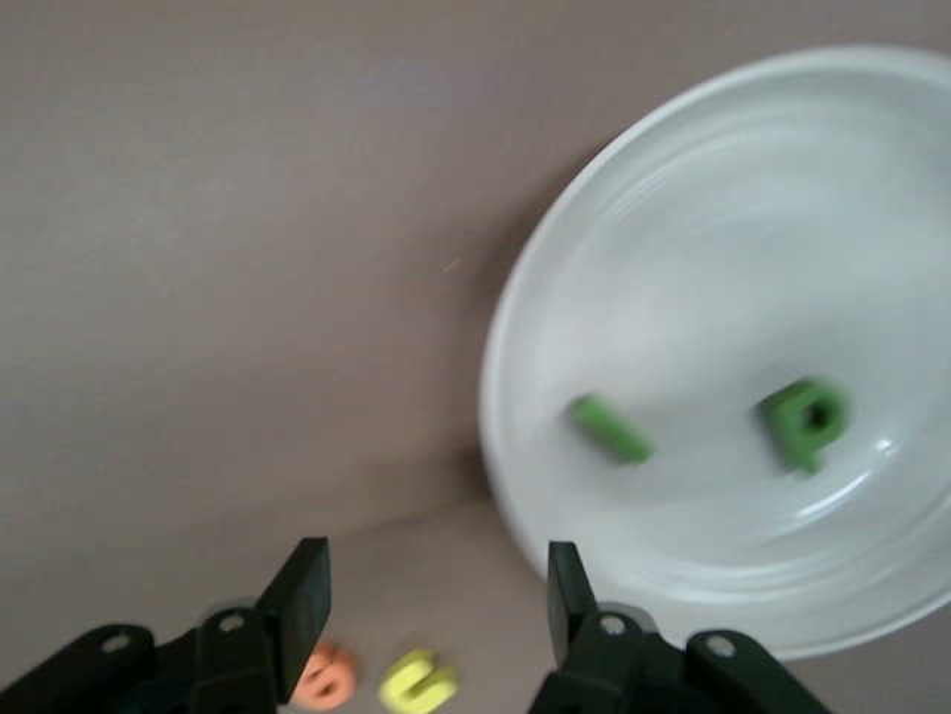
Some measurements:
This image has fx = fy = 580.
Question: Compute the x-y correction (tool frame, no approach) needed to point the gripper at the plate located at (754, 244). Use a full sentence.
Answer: Depth aside, aligning with the plate needs a move of 10 centimetres right and 9 centimetres up.

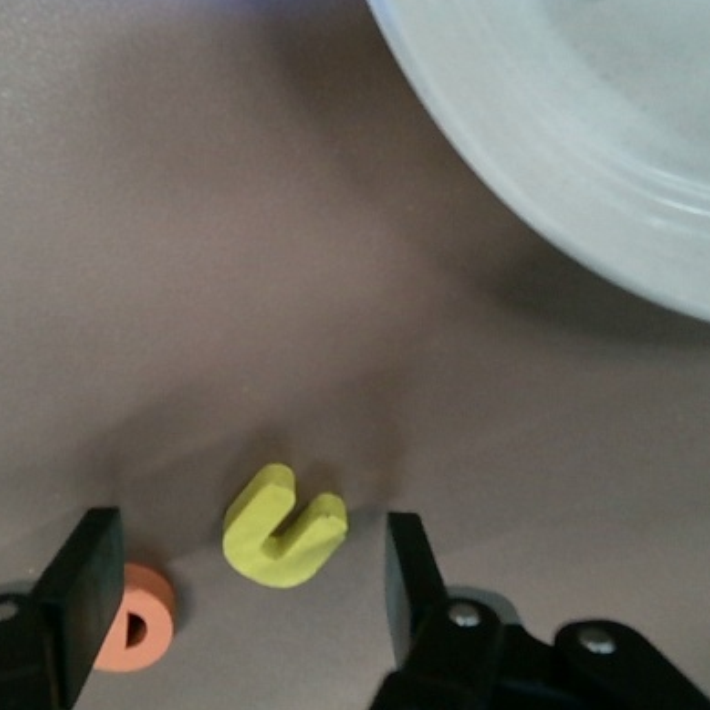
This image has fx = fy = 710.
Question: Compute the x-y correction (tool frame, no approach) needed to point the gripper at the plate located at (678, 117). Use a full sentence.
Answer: Depth aside, aligning with the plate needs a move of 8 centimetres right and 9 centimetres up.

